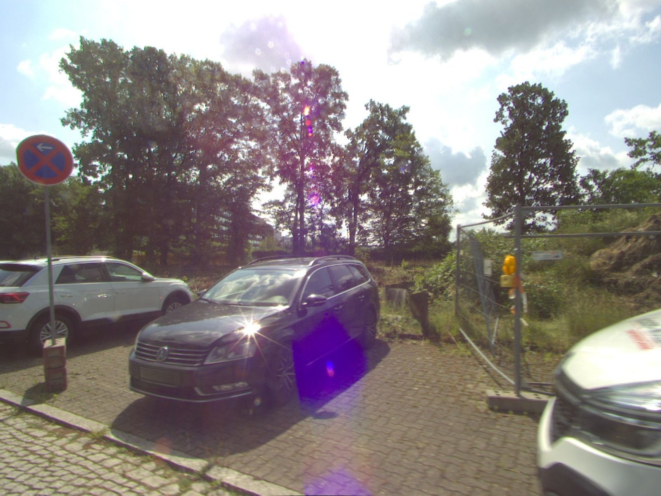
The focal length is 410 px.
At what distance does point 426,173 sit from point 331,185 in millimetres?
12589

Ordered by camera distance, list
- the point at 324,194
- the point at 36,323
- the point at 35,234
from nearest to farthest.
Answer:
1. the point at 36,323
2. the point at 324,194
3. the point at 35,234

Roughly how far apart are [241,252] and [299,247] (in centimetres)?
758

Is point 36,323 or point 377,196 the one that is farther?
point 377,196

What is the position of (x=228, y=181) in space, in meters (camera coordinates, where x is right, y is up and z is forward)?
(-12.77, 7.99, 50.73)

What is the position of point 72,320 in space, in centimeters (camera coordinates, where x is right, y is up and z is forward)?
(-445, -119, 684)

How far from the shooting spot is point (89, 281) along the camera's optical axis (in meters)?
7.41

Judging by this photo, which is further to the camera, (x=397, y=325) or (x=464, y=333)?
(x=397, y=325)

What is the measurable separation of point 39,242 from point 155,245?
27.5 m

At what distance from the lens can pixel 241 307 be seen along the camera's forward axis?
4.87 m

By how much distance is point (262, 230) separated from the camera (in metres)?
52.0

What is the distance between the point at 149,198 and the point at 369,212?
26.9m

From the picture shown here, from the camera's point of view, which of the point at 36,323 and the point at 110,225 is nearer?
the point at 36,323

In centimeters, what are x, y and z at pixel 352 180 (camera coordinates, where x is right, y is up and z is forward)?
(318, 937, 5922)

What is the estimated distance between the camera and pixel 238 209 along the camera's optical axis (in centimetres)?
5058

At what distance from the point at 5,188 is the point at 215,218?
36.3 m

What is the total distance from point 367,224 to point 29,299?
44.3 metres

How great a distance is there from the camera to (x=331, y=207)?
51.0 metres

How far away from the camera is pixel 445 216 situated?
159 ft

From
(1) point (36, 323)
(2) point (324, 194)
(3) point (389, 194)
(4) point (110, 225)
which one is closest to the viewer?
(1) point (36, 323)

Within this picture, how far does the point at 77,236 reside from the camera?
52.6m

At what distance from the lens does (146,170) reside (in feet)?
157

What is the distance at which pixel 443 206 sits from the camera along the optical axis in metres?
48.6
